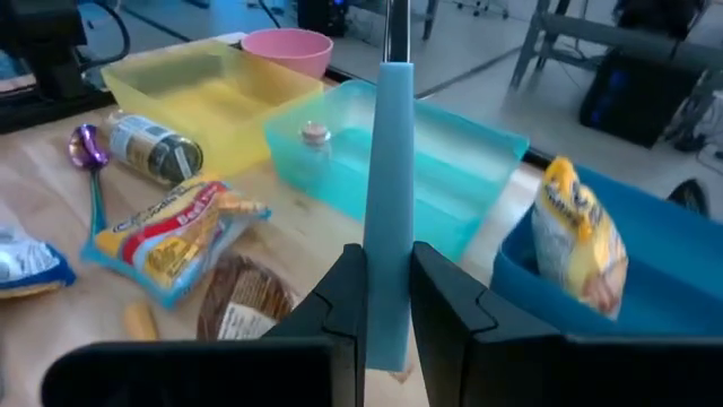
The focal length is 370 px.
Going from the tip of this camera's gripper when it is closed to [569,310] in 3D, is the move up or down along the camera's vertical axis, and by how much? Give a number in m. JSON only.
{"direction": "down", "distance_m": 0.060}

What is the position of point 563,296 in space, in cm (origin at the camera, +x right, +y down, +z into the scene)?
(14.4, 6.8, 25.9)

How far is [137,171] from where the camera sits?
0.43 metres

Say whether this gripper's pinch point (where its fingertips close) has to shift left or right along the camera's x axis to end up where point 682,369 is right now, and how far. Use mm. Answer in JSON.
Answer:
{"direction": "right", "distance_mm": 21}

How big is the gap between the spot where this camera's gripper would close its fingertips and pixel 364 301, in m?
0.04

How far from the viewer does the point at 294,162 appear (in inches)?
15.93

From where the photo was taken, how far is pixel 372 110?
21.12 inches

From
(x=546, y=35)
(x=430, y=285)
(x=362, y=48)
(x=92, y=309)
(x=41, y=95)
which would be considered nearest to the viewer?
(x=430, y=285)

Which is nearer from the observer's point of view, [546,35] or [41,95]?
[41,95]

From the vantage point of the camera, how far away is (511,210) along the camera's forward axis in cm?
43.0

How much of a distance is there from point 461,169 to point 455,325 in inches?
17.17

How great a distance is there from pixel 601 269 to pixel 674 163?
2.68 m

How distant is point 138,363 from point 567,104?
3.32m

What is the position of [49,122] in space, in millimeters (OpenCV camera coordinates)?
(-426, -107, 501)

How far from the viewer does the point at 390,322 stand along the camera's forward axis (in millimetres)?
103

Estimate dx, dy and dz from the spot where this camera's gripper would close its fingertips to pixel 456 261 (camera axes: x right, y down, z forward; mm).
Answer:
(85, 41, 251)

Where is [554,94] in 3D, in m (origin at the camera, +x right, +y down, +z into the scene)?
(1.576, -0.858, 2.962)

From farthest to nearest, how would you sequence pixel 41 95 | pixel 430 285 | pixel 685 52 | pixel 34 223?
pixel 685 52 → pixel 41 95 → pixel 34 223 → pixel 430 285

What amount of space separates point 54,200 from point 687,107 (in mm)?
3061

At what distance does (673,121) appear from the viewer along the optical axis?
233.3 centimetres

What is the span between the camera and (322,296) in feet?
0.24

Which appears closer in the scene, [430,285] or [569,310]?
[430,285]

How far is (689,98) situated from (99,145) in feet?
9.40

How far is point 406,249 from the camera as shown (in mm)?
101

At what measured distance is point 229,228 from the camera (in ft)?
1.09

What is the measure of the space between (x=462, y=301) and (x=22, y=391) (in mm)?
319

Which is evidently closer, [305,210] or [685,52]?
[305,210]
